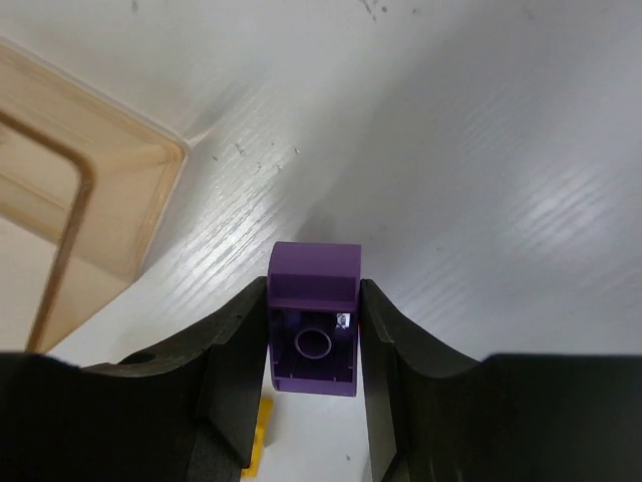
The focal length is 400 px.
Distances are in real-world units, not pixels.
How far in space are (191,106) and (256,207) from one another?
47mm

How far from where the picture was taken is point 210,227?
0.552 feet

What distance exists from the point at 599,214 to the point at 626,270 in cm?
2.7

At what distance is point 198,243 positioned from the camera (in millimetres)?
171

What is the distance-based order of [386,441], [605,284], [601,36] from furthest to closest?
[605,284] > [601,36] > [386,441]

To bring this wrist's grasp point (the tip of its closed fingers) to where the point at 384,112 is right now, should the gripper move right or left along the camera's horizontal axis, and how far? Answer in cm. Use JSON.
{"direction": "right", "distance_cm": 2.6}

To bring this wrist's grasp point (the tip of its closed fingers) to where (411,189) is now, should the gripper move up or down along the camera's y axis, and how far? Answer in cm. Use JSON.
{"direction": "up", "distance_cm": 3.8}

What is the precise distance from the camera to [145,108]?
156mm

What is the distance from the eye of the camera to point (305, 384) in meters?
0.14

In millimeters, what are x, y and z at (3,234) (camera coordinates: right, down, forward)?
(-150, -2, 179)

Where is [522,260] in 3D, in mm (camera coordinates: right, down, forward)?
(78, 9, 159)

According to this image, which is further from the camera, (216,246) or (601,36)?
(216,246)

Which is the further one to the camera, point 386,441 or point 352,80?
point 352,80

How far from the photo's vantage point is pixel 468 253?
0.16 m

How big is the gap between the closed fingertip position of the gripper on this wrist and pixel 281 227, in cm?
3.2

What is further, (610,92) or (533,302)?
(533,302)

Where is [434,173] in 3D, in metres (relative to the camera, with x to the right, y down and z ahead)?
(0.040, -0.025, 0.152)

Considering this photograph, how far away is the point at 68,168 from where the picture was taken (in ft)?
0.55

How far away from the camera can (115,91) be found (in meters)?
0.15

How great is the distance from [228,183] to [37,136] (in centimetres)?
8.4

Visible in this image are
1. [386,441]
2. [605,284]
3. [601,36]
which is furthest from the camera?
[605,284]

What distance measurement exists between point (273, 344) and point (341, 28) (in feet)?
0.38

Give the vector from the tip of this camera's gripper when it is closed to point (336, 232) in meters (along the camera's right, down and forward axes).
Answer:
(0.009, -0.021, 0.014)

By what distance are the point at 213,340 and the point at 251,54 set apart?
0.11 metres

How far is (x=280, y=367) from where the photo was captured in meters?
0.15

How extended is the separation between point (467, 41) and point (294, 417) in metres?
0.18

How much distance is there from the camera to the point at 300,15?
14.0 centimetres
